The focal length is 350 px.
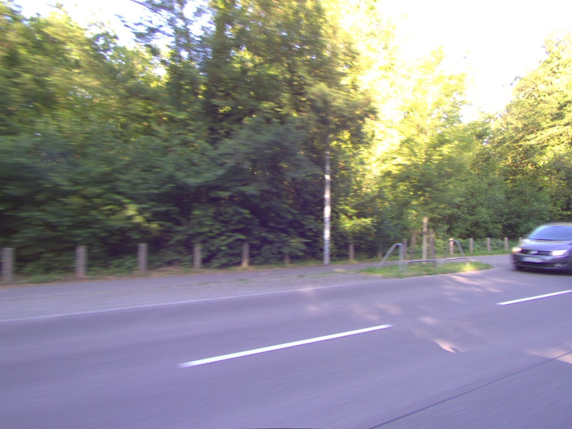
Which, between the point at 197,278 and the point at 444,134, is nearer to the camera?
the point at 197,278

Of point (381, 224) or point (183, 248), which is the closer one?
point (183, 248)

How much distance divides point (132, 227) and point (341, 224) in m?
7.99

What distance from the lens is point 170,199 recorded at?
1150 cm

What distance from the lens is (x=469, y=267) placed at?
11.4 m

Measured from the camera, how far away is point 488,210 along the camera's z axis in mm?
23570

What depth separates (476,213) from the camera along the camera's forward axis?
19.8m

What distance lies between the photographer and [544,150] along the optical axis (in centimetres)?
2770

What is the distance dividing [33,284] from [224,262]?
5436 millimetres

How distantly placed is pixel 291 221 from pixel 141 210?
5441 mm

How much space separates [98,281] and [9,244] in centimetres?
267

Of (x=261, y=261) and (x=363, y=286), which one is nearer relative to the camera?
(x=363, y=286)

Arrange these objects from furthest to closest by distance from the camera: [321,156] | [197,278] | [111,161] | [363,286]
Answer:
[321,156], [111,161], [197,278], [363,286]

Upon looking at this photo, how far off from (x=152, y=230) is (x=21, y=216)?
11.8ft

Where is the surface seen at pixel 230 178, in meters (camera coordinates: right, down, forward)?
(-1.65, -1.03, 10.48)

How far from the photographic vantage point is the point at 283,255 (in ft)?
42.9

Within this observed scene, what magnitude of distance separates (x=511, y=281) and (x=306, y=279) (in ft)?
16.7

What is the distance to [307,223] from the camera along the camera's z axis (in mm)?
12924

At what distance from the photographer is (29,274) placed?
9.10 m

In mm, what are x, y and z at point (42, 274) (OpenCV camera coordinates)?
(-6413, 1514, 9288)

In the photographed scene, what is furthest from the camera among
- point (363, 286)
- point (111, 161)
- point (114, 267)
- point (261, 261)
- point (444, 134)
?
point (261, 261)

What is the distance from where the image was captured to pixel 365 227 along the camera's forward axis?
49.1 ft

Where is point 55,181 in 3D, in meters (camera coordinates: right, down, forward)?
(-6.16, -0.84, 9.43)
